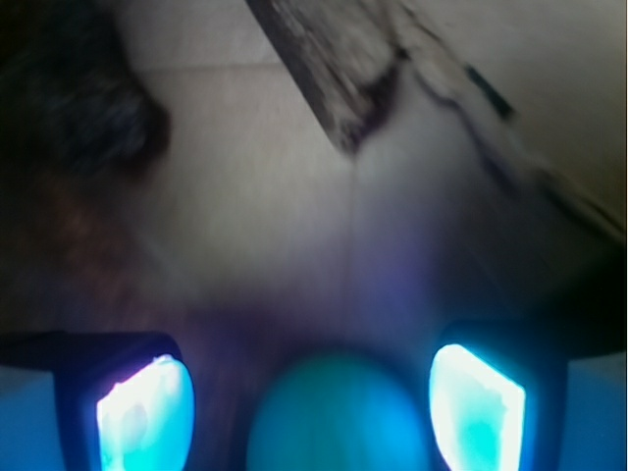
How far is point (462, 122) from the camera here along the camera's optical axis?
6.3 cm

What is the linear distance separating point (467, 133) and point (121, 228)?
0.09 m

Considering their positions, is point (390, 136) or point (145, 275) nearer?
point (390, 136)

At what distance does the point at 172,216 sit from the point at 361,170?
52mm

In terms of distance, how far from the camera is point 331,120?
6.0cm

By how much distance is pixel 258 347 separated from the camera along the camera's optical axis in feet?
0.31

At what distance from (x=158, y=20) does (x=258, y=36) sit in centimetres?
2.6

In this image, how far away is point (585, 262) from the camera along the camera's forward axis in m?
0.07

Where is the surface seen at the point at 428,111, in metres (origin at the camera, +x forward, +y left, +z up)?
(0.064, -0.026, 0.026)

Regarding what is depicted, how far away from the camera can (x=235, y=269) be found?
0.09 metres

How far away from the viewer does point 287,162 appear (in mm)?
76

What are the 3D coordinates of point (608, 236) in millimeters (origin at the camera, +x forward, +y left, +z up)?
(62, -66, 1)

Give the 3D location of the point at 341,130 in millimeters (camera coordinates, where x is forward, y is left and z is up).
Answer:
(60, -8, 20)

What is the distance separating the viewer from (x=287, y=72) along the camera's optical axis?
7.0 centimetres

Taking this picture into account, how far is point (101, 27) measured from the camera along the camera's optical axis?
0.07 meters

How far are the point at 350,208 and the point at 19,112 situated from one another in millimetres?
75

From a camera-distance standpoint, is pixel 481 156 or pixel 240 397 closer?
pixel 481 156

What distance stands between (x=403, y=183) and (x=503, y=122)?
0.89 inches

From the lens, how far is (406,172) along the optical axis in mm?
69

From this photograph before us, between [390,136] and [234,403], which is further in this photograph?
[234,403]

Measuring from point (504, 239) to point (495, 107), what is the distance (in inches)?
1.09
